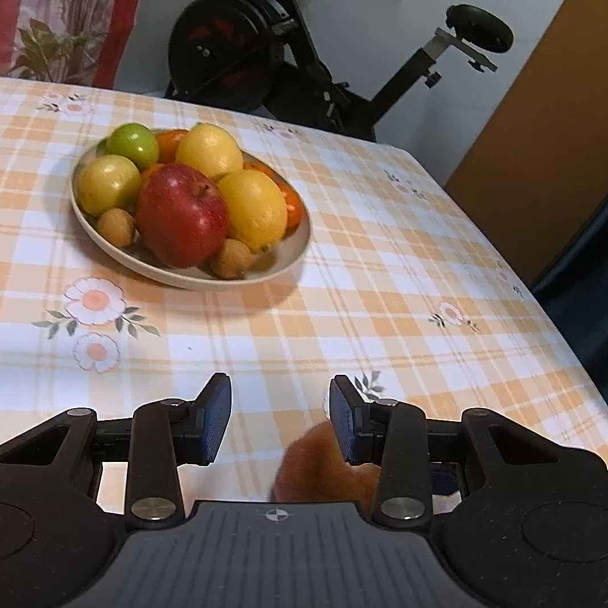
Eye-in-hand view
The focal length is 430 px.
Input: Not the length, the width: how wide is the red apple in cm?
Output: 5.9
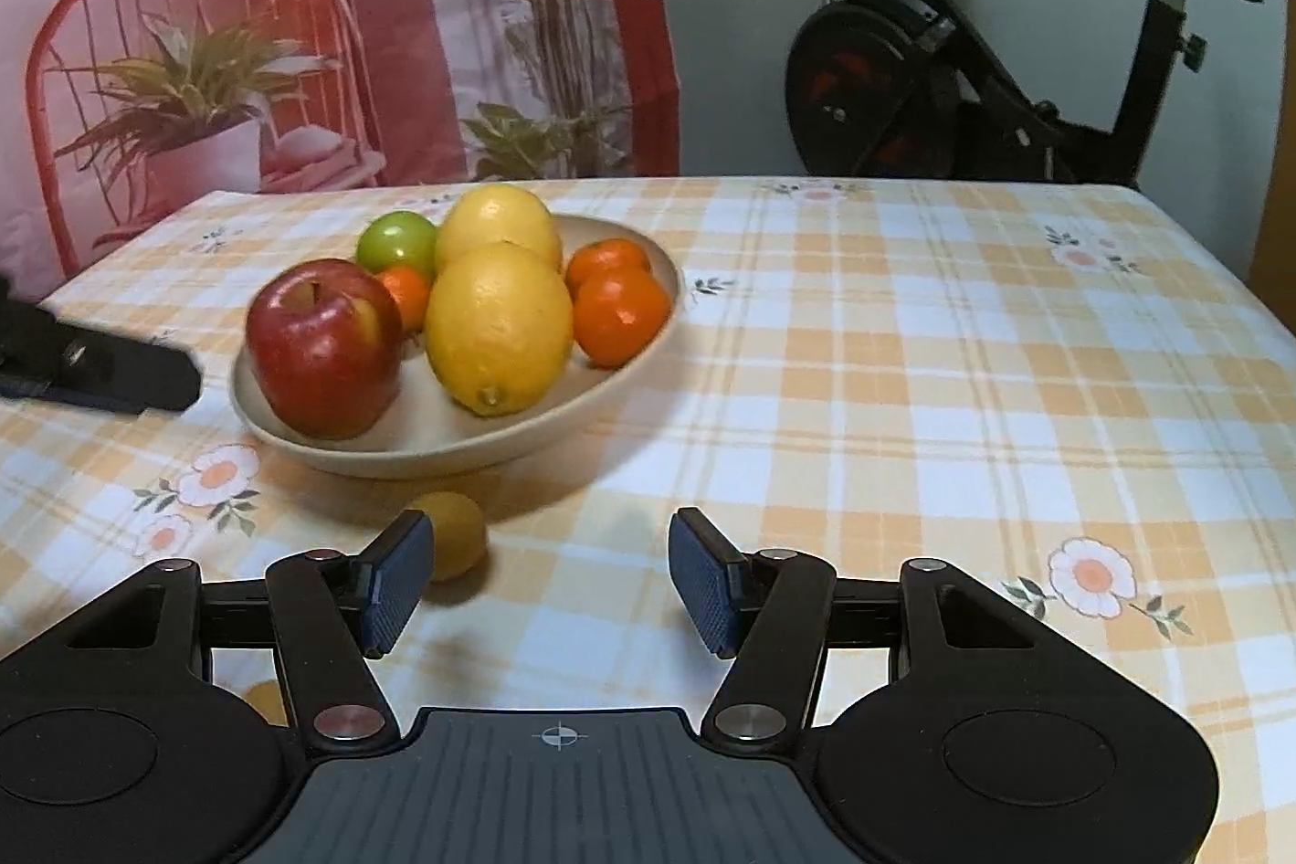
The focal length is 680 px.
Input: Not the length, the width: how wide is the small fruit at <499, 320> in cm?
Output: 5.0
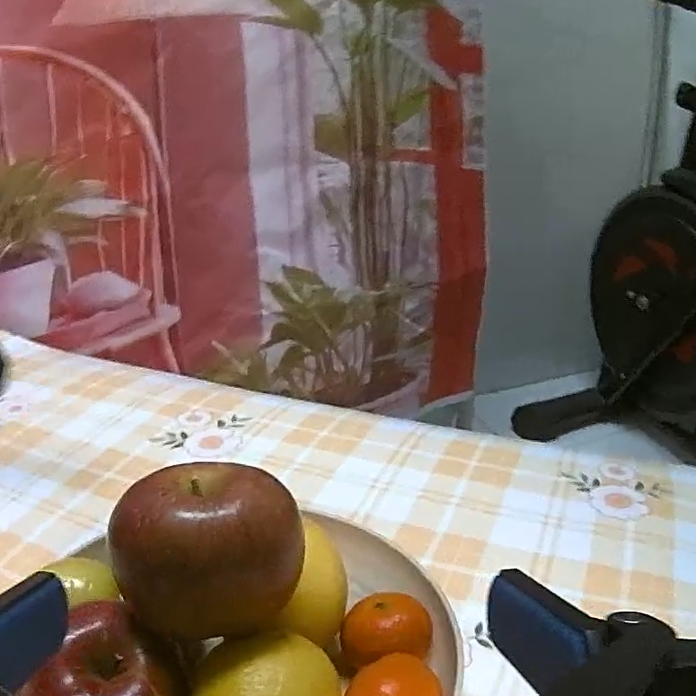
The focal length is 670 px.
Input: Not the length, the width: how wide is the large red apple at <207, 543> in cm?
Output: 6.3
